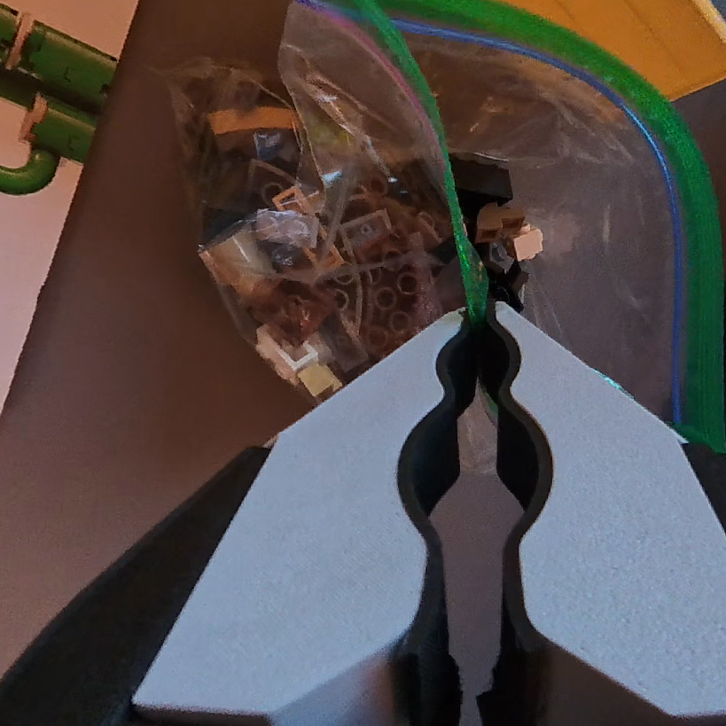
Less than 10 cm between the lens and point (331, 280)? No
Point (644, 581) closer than 14 cm to the lens? Yes
What's the straight distance from point (268, 537) over to point (331, 280)? In centimetres, please. Reply in plain English. Around 10.8 cm.
